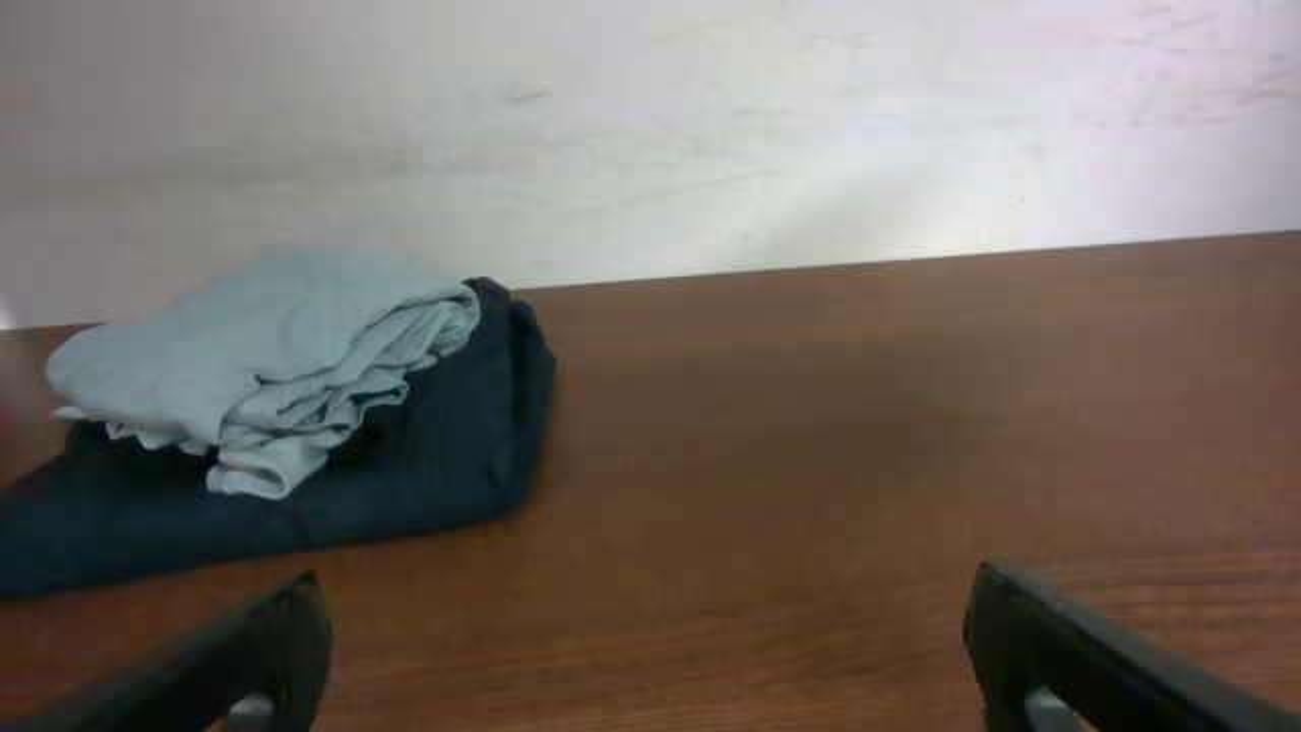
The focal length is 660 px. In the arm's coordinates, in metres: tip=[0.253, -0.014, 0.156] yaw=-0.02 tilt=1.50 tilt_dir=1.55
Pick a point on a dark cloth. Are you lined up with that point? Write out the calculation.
Dark cloth: at (425, 468)
Spot straight below the gripper: below the picture
Offset right in the picture ~ -0.120 m
Offset up in the picture ~ 0.198 m
Picture right, in the arm's axes = (cos(yaw), sin(yaw)) = (cos(-0.02), sin(-0.02)) = (1.000, -0.020)
Picture up, in the arm's axes = (-sin(yaw), cos(yaw)) = (0.020, 1.000)
Move = offset right * picture right + offset up * picture up = -0.120 * (1.000, -0.020) + 0.198 * (0.020, 1.000) = (-0.116, 0.200) m
New position = tip + move = (0.253, -0.014) + (-0.116, 0.200) = (0.137, 0.186) m
Length of the move = sqrt((-0.116)**2 + 0.200**2) = 0.231 m
Lined up (within 0.02 m)? 0.231 >= 0.02, so no
